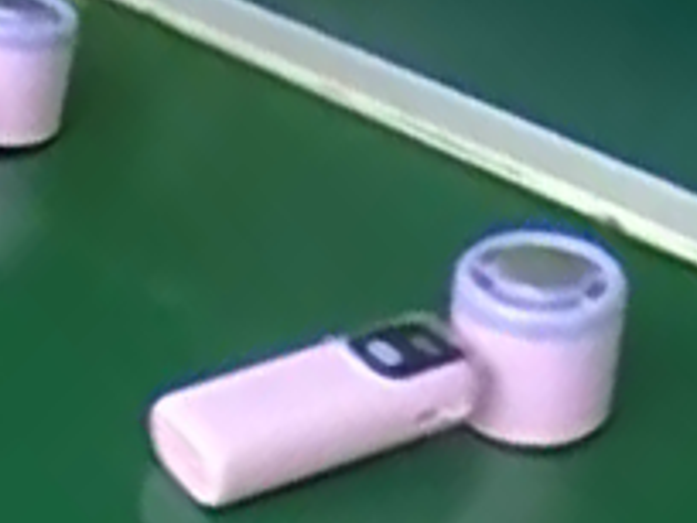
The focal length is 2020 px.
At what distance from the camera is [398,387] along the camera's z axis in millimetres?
664

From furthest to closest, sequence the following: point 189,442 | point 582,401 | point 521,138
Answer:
point 521,138 > point 582,401 > point 189,442

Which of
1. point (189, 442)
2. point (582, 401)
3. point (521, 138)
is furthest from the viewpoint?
point (521, 138)

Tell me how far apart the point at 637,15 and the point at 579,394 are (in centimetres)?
54.3

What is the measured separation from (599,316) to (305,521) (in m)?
0.12

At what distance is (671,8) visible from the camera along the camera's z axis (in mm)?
1194

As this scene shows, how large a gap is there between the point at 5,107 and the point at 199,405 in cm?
24.7

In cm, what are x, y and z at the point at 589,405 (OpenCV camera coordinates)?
(8.2, 4.9, 70.3)

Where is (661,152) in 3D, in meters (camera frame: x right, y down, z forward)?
(0.181, -0.064, 1.202)

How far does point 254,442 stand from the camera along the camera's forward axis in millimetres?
639

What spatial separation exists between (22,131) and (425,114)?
194 millimetres

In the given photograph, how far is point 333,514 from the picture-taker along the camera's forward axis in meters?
0.68

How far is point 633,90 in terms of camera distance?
119.9 cm

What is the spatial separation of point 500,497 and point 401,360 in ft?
0.26

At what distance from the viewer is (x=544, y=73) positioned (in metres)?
1.21

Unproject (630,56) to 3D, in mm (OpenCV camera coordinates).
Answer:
(163, -119, 1200)

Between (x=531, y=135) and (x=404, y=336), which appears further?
(x=531, y=135)

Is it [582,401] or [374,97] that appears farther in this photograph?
[374,97]

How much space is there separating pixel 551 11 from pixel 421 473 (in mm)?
571

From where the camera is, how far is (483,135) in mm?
927

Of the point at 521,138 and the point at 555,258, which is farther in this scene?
the point at 521,138

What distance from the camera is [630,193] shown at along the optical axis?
0.90 metres

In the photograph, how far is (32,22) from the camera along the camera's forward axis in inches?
32.66
